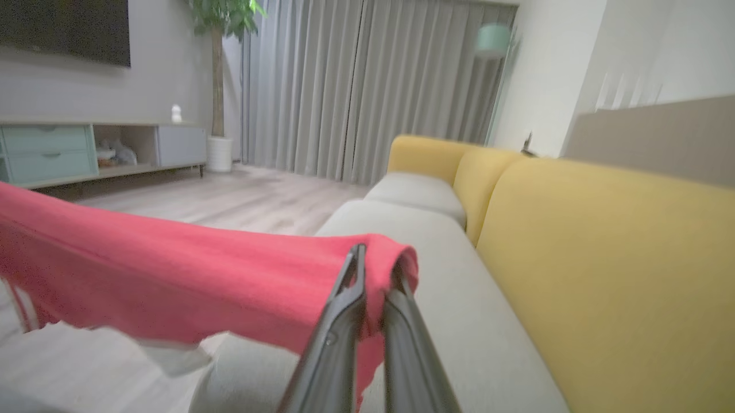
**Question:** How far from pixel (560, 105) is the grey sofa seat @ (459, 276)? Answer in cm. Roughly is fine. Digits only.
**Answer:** 131

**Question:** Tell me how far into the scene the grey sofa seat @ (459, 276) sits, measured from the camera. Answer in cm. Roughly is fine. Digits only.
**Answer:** 70

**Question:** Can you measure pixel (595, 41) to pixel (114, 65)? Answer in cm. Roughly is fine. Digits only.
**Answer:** 294

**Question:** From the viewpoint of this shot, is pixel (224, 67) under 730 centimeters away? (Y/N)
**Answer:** Y

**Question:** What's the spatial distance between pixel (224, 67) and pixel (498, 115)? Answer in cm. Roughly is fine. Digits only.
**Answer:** 300

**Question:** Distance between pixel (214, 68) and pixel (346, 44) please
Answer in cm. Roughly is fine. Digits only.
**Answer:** 141

